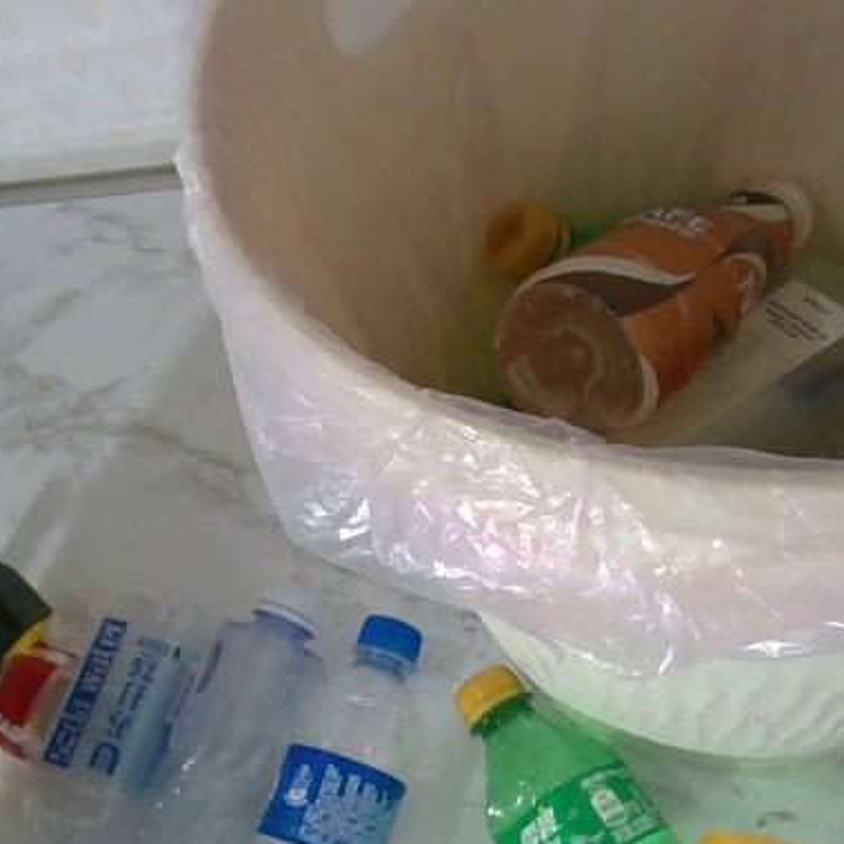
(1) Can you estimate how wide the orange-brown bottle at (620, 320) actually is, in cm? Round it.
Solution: 5 centimetres
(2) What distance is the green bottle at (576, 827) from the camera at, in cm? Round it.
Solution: 33 centimetres
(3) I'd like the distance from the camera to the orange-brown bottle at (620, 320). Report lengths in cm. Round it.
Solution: 27 centimetres
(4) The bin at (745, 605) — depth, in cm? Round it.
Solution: 13 centimetres
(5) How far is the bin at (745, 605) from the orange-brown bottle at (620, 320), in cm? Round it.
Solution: 16 centimetres
